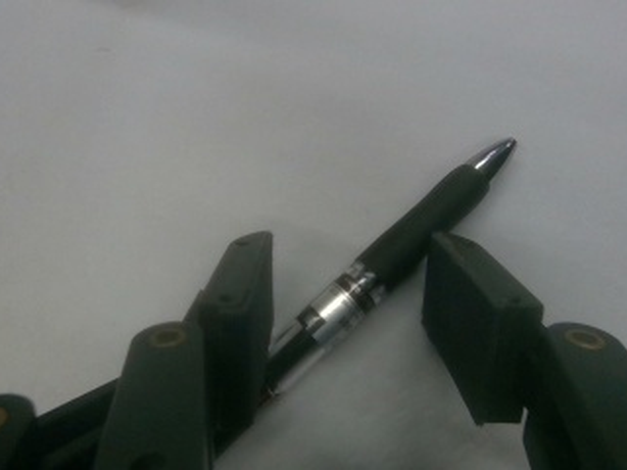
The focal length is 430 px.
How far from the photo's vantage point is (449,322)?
8.1 cm

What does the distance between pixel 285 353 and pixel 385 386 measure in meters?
0.028

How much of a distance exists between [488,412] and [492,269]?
2.4cm

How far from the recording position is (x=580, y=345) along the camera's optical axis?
0.205ft

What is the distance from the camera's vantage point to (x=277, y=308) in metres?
0.115

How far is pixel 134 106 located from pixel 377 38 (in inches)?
3.22

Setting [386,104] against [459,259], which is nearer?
[459,259]

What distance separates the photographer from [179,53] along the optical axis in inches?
5.55

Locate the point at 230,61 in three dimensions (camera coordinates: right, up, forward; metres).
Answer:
(-0.027, 0.057, 0.139)

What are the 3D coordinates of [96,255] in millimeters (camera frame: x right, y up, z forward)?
(-62, -6, 122)

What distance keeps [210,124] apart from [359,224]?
5.6 cm

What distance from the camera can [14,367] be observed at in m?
0.113

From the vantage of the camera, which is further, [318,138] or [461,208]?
[318,138]

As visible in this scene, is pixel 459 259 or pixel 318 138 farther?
pixel 318 138

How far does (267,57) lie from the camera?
139 millimetres

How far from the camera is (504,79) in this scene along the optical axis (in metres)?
0.133

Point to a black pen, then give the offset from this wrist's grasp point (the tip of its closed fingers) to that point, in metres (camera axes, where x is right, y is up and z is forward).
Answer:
(406, 239), offset (0.012, 0.005, -0.018)

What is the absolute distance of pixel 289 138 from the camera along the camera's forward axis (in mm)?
130
